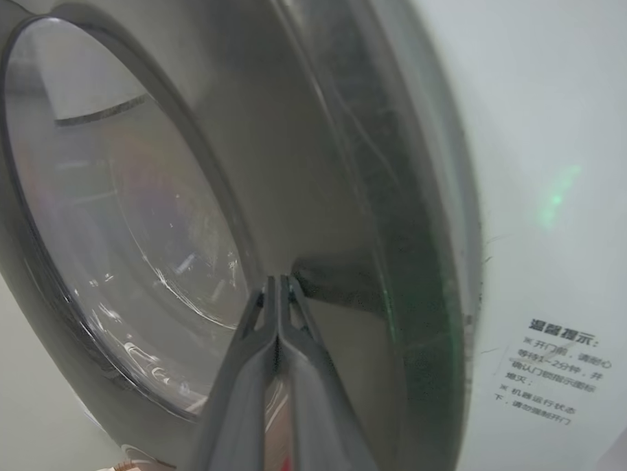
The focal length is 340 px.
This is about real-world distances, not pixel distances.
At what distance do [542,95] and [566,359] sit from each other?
0.097 meters

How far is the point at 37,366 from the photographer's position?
2.160ft

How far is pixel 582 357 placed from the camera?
0.135m

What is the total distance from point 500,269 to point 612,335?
40 mm

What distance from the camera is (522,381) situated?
152 mm

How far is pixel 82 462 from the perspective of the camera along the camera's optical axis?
0.506 metres

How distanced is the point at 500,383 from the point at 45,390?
815mm

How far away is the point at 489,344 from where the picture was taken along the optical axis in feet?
0.536

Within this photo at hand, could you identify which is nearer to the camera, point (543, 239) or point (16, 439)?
point (543, 239)

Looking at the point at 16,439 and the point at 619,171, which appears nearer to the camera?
the point at 619,171

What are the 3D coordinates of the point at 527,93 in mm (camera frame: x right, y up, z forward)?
(64, 43, 109)

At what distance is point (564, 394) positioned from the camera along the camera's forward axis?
0.143 meters

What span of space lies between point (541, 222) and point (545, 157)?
0.022m

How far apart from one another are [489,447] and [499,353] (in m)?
0.053

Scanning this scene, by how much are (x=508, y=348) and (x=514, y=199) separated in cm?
6.7

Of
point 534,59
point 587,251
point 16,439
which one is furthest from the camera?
point 16,439

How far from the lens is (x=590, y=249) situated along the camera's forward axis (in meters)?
0.120

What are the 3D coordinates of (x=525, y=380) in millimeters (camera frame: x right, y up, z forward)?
(86, -60, 151)

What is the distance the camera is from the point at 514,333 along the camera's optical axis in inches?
5.89

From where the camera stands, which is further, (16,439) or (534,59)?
(16,439)

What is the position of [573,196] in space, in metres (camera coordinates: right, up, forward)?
(0.081, 0.012, 0.116)

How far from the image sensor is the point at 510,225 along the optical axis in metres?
0.135

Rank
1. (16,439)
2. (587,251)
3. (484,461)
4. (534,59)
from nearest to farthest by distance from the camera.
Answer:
(534,59), (587,251), (484,461), (16,439)
